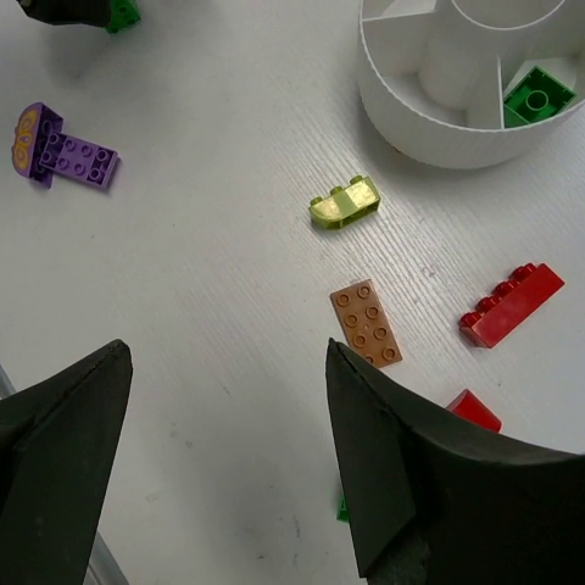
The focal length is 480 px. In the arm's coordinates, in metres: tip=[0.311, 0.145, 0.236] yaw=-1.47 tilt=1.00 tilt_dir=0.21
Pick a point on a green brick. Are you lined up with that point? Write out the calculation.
Green brick: pixel (538, 98)
Spot straight below the gripper: (290, 350)
Gap right in the image ≈ 0.165 m
Gap up in the image ≈ 0.162 m
Image right, in the arm's axes = (cos(yaw), sin(yaw)) = (cos(-1.47), sin(-1.47)) = (0.101, -0.995)
Image up, in the arm's axes = (-sin(yaw), cos(yaw)) = (0.995, 0.101)
Move = gap right · image right + gap up · image up = 0.165 · (0.101, -0.995) + 0.162 · (0.995, 0.101) = (0.178, -0.148) m
Target = tip + move = (0.311, 0.145) + (0.178, -0.148) = (0.489, -0.003) m
Length of the move = √(0.178² + (-0.148)²) = 0.231 m
Lined up (within 0.02 m)? 0.231 ≥ 0.02, so no
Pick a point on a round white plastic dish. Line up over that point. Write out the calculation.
Round white plastic dish: pixel (440, 63)
Spot straight below the gripper: (290, 350)
Gap right in the image ≈ 0.101 m
Gap up in the image ≈ 0.178 m
Image right, in the arm's axes = (cos(yaw), sin(yaw)) = (cos(-1.47), sin(-1.47)) = (0.101, -0.995)
Image up, in the arm's axes = (-sin(yaw), cos(yaw)) = (0.995, 0.101)
Move = gap right · image right + gap up · image up = 0.101 · (0.101, -0.995) + 0.178 · (0.995, 0.101) = (0.187, -0.083) m
Target = tip + move = (0.311, 0.145) + (0.187, -0.083) = (0.498, 0.062) m
Length of the move = √(0.187² + (-0.083)²) = 0.205 m
Lined up already (within 0.02 m)? 0.205 ≥ 0.02, so no
